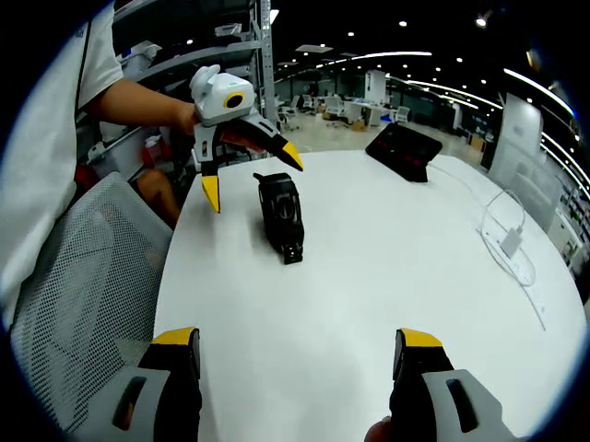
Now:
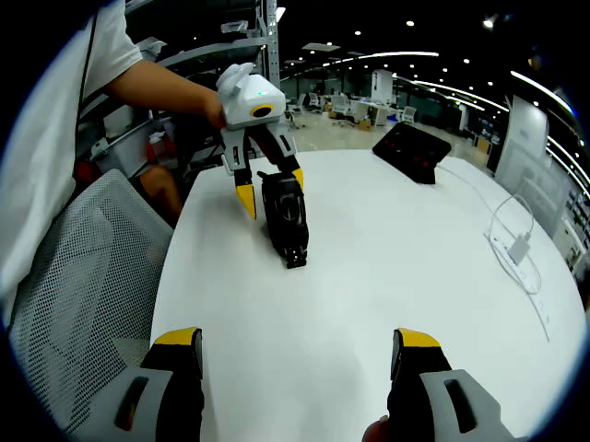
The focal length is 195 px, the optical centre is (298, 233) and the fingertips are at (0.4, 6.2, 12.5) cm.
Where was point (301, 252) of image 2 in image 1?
[297, 248]
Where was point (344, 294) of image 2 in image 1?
[339, 289]
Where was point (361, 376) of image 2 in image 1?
[360, 375]
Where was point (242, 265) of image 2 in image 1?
[240, 263]
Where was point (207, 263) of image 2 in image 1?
[206, 263]
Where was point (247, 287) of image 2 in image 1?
[246, 284]
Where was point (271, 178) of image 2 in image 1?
[267, 179]
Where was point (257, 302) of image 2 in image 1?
[256, 298]
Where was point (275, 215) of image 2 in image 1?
[271, 213]
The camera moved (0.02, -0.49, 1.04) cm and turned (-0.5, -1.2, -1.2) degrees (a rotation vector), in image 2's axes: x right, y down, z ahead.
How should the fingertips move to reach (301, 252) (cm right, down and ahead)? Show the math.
Same point in image 1: (297, 248)
Lens distortion: small
Without the rotation = (297, 248) rotated by (0.5, 1.2, 1.2) degrees = (301, 246)
Parallax in y = 246 - 252 = -6 px, too small to triangulate
Depth by eye: about 23.9 cm
Right of the camera = (x - centre x) * depth / focal length = (301 - 298) * 23.9 / 195 = 0.4 cm
Down from the camera = (y - centre y) * depth / focal length = (252 - 233) * 23.9 / 195 = 2.3 cm
Offset = (right, down, depth) - fingertips = (0.4, 2.3, 23.9) - (0.4, 6.2, 12.5) = (0.0, -3.9, 11.4) cm
Between the fingers? no
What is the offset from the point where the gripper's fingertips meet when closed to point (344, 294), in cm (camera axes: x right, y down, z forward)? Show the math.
Same point in image 1: (339, 289)
Lens distortion: small
Without the rotation = (339, 289) rotated by (0.5, 1.2, 1.2) degrees = (342, 288)
Parallax in y = 288 - 294 = -6 px, too small to triangulate
Depth by eye: about 20.5 cm
Right of the camera: about 5.1 cm
Down from the camera: about 6.7 cm
Offset = (right, down, depth) - fingertips = (5.1, 6.7, 20.5) - (0.4, 6.2, 12.5) = (4.7, 0.5, 8.0) cm
Between the fingers? no
